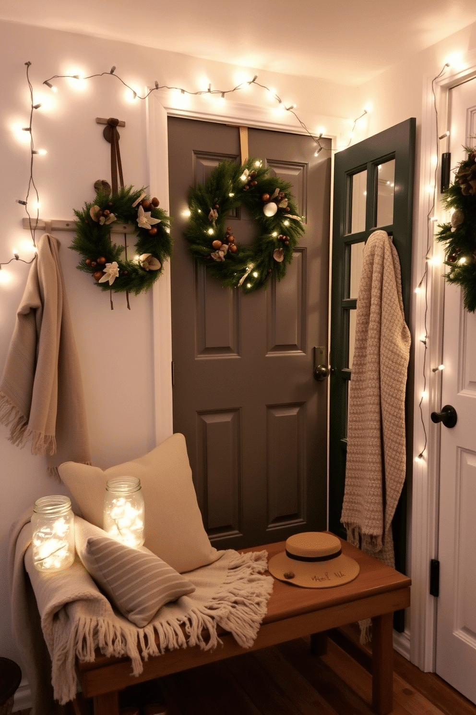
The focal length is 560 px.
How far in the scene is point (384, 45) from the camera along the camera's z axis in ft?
7.05

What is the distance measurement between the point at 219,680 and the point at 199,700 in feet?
0.42

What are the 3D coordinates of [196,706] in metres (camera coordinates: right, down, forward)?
(-0.15, 1.26, 2.02)

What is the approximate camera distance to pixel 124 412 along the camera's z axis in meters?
2.20

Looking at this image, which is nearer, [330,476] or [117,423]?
[117,423]

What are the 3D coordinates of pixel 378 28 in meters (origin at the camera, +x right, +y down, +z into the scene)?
(0.51, -1.19, 2.02)

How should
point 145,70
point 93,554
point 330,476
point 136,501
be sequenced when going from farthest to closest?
point 330,476
point 145,70
point 136,501
point 93,554

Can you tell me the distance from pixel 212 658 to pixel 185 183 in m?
1.71

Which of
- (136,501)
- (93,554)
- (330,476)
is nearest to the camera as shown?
(93,554)

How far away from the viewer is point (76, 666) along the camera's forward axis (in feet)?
4.87

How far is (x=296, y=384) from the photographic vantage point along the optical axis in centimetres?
255

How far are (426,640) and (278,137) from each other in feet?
6.99

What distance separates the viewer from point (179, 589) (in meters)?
1.57

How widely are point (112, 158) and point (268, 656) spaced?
81.2 inches

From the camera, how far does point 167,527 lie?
1944mm

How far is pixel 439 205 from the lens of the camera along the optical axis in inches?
80.4

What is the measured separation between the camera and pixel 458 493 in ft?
6.65

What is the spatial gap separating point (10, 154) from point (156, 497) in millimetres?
1305

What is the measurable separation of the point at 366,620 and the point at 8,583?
1.42 metres

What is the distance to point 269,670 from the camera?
7.22 feet

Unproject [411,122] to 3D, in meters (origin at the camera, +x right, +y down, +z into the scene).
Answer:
(0.65, -0.88, 2.10)

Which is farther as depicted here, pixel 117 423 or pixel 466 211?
pixel 117 423
